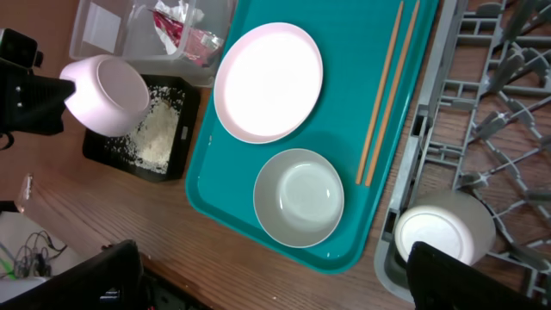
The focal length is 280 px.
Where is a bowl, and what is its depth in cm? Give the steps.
Position in the image: (299, 192)
Edges: (298, 149), (298, 247)
Apparent size = 247 - 149 = 98 px
Real size ≈ 12.3 cm
Distance from the camera = focal length × real size / apparent size = 280 × 12.3 / 98 = 35.1 cm
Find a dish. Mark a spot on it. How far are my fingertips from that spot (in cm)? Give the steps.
Where the fingertips would meet: at (272, 256), depth ≈ 9.5 cm
Dish: at (270, 71), depth ≈ 43.2 cm
Forward = object depth - fingertip depth = 43.2 - 9.5 = 33.7 cm
Right of the fingertips ≈ -0.3 cm
Down from the fingertips ≈ -16.1 cm
Straight-line distance = √(forward² + right² + down²) = √(33.7² + (-0.3)² + (-16.1)²) = 37.3 cm
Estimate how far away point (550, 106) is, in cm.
27.5
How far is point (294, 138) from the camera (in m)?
0.41
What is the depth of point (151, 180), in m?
0.49
